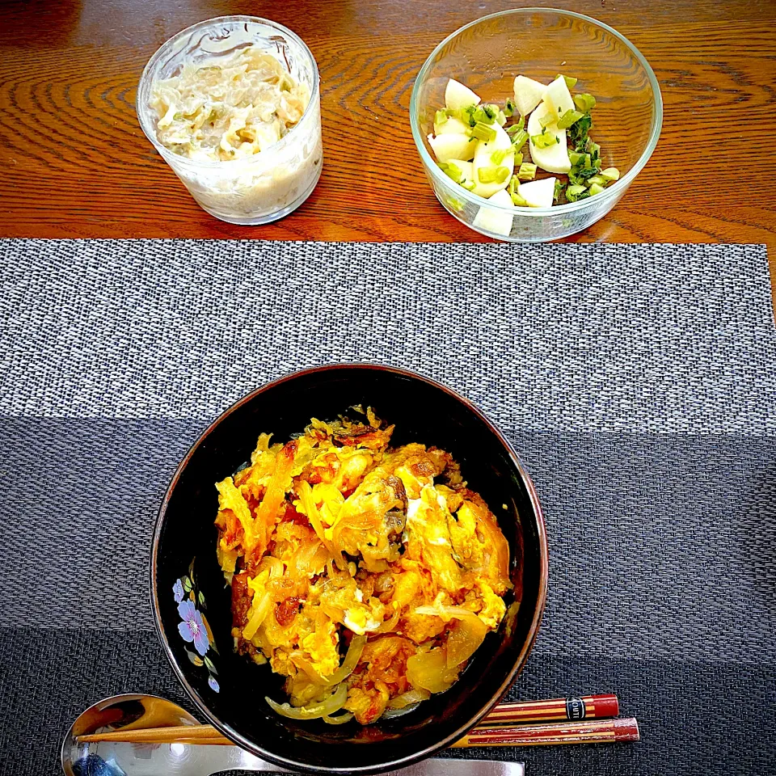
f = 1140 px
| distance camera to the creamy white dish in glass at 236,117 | 53.8 centimetres. |
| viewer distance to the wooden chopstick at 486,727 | 48.4 centimetres. |
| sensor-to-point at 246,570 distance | 46.3 centimetres. |
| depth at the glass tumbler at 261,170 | 52.3 centimetres. |
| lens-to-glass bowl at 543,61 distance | 57.6 centimetres. |
